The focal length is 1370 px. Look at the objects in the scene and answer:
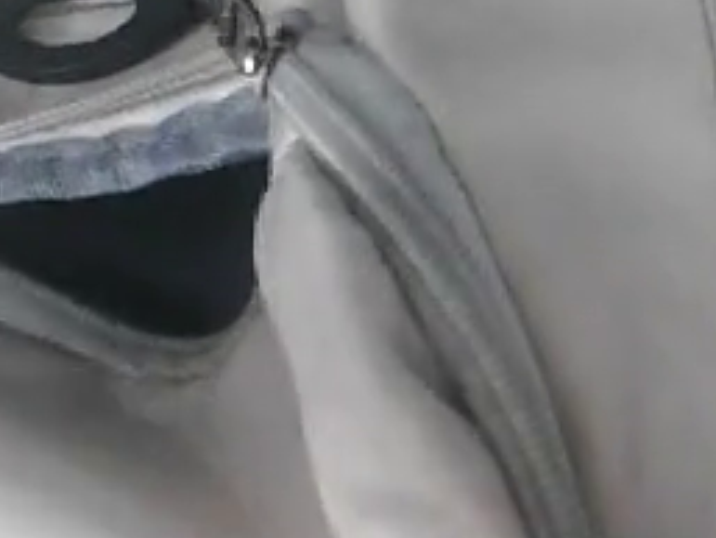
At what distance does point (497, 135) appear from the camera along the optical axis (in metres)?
0.151

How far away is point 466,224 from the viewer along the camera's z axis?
0.465 ft

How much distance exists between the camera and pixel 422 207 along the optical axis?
0.142 metres

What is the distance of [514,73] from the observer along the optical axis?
0.514ft

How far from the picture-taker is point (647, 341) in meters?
0.139

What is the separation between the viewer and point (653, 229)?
0.485ft

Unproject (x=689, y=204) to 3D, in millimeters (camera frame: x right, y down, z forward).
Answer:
(37, -7, 151)

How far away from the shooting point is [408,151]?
0.147 m

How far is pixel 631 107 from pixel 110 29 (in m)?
0.098

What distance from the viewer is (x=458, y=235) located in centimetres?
14.1

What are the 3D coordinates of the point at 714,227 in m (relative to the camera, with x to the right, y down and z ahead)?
(0.040, -0.005, 0.150)

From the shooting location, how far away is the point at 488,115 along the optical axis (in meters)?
0.152

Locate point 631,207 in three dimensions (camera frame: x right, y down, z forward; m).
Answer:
(0.030, -0.007, 0.149)
